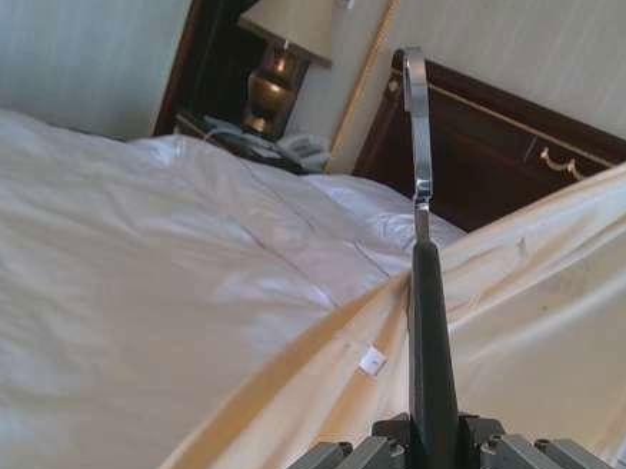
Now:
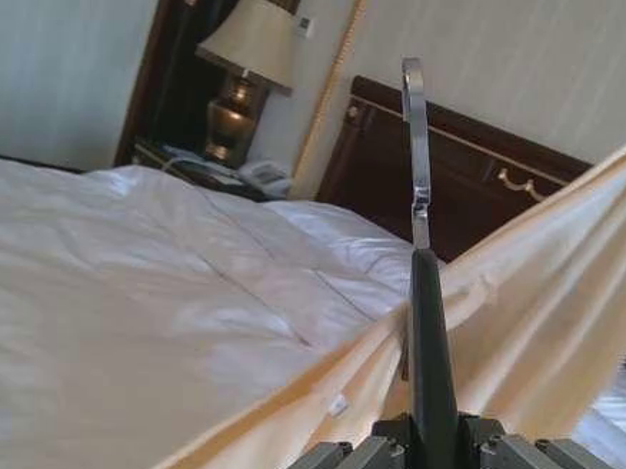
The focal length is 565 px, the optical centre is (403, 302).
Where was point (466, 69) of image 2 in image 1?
[511, 44]
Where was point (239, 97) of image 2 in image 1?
[279, 70]
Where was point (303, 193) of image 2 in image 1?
[340, 168]
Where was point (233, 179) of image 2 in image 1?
[272, 152]
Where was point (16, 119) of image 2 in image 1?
[61, 88]
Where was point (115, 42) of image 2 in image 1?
[157, 12]
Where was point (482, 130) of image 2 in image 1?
[525, 108]
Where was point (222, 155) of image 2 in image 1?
[260, 127]
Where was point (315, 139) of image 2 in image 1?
[353, 113]
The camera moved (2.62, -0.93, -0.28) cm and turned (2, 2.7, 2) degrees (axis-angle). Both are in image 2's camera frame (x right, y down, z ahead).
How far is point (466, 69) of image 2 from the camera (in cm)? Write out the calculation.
Match in image 1: (511, 44)
Lens distortion: small
Corrected for the turn = (511, 44) rotated by (-2, -2.7, -2) degrees = (474, 66)
Disparity in x = 474 - 466 = 8 px, too small to triangulate
Depth: about 214.7 cm
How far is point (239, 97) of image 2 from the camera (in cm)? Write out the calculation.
Match in image 1: (279, 70)
Lens distortion: small
Corrected for the turn = (279, 70) rotated by (-2, -2.7, -2) degrees = (245, 95)
Disparity in x = 245 - 239 = 6 px, too small to triangulate
Depth: about 252.1 cm
